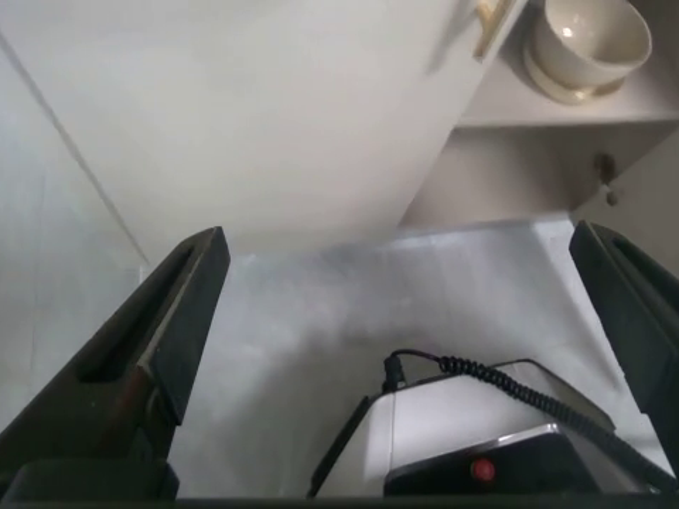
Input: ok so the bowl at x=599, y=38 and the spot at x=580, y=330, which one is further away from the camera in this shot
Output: The spot at x=580, y=330.
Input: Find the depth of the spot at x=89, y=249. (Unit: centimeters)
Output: About 55.8 centimeters.
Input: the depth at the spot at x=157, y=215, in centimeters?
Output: About 56.9 centimeters.
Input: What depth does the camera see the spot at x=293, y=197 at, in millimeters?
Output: About 587 millimeters.
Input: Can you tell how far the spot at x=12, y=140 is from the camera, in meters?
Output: About 0.385 meters.
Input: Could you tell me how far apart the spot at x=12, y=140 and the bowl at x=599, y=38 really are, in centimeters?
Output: About 68.3 centimeters.
